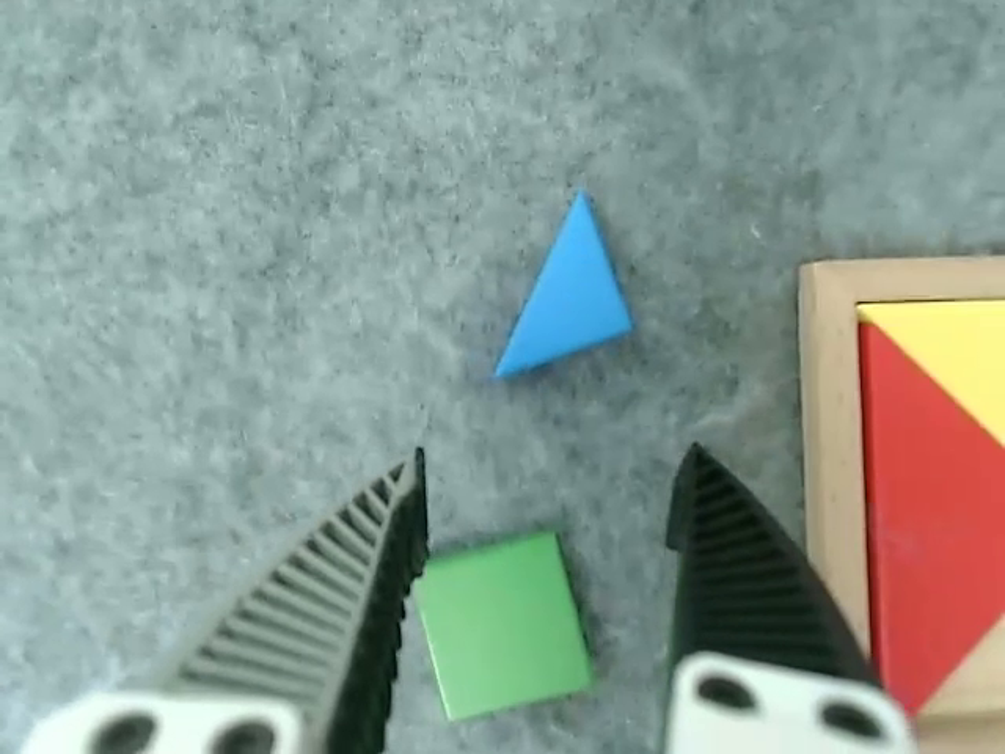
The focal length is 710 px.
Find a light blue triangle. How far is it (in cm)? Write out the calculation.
Location: (569, 292)
Endpoints: (536, 282), (630, 326)
Apparent size = sqrt((630 - 536)^2 + (326 - 282)^2) = 104 px
Physical size: about 2.4 cm
Depth = focal length * physical size / apparent size = 710 * 2.4 / 104 = 16.4 cm
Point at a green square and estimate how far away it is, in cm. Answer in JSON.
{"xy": [500, 624], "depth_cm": 16.3}
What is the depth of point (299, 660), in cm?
8.2
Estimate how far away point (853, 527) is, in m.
0.161
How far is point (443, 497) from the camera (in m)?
0.170
